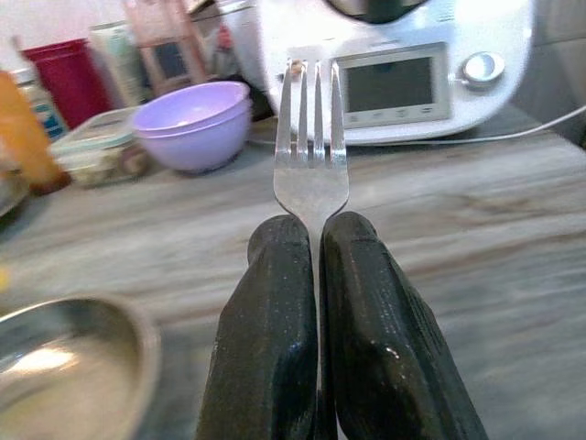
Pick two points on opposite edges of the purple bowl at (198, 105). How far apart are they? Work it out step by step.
Actual span: about 14.5 cm
Edges: (133, 125), (248, 91)
Span in the image = sqrt((248 - 133)^2 + (125 - 91)^2) = 120 px
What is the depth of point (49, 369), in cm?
21.9
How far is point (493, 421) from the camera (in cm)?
16.7
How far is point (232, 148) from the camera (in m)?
0.446
